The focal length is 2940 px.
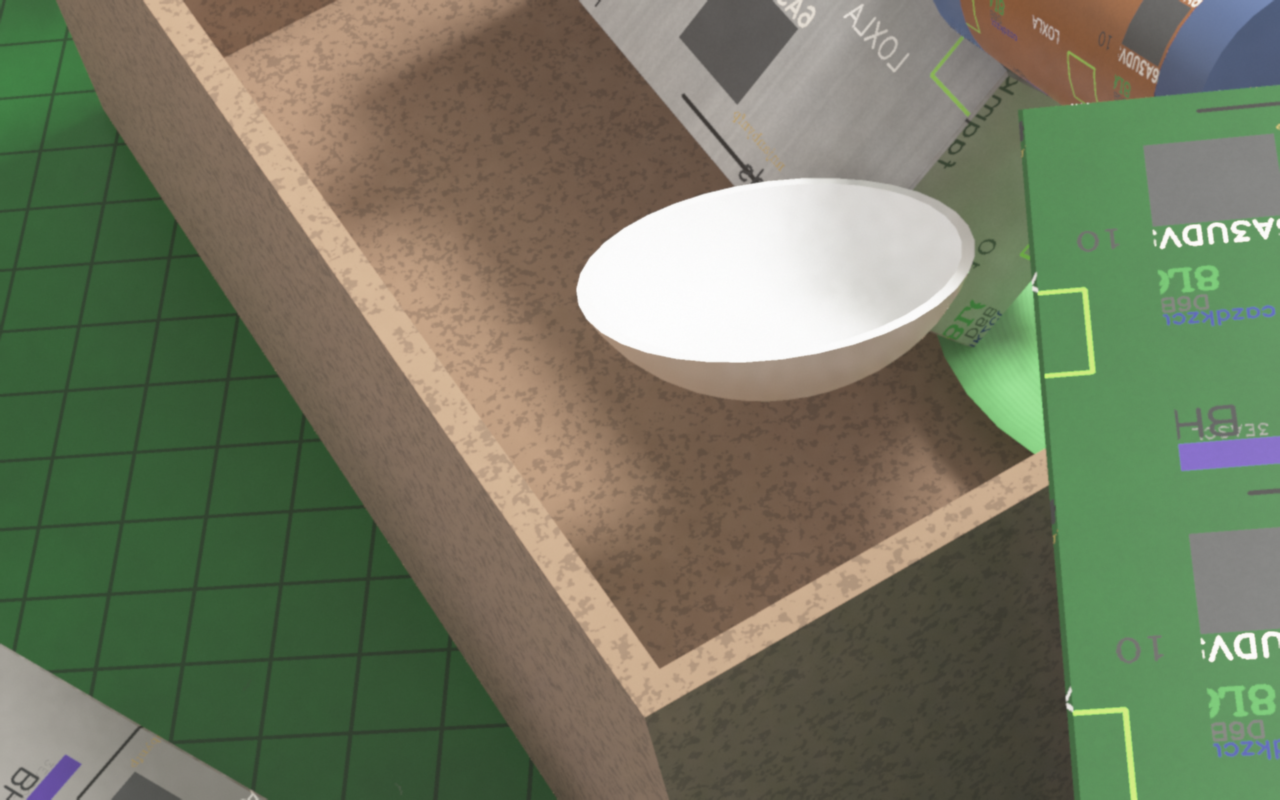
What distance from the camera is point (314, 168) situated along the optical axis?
2.894ft

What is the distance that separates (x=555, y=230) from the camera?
2.793ft

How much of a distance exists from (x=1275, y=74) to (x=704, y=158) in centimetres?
27.6

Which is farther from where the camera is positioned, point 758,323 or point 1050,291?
point 758,323

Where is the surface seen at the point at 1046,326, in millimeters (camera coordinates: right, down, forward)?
(62, -11, 449)

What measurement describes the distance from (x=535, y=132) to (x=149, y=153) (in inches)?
4.49

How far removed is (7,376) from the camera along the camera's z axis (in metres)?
0.854

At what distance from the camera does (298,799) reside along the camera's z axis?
0.749 metres

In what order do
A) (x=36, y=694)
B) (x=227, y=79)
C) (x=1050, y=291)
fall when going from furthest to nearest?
1. (x=36, y=694)
2. (x=227, y=79)
3. (x=1050, y=291)

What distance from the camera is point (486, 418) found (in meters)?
0.812

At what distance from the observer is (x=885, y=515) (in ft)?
2.529

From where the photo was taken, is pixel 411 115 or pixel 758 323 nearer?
pixel 758 323

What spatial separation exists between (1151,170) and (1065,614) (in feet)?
0.279

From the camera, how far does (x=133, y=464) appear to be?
82.6cm

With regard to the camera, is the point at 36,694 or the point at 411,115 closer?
the point at 36,694

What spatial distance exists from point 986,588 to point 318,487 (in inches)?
11.08

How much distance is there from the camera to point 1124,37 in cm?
62.5

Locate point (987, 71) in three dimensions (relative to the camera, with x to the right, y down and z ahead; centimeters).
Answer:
(8.4, -7.9, 71.0)

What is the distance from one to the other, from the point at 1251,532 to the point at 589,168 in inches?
18.28

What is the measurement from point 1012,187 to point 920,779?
0.186 meters

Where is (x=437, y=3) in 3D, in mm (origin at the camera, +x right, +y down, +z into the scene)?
(-63, -124, 918)

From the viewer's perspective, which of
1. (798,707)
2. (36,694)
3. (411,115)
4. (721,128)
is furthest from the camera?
(411,115)

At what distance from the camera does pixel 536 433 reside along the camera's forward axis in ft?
2.645
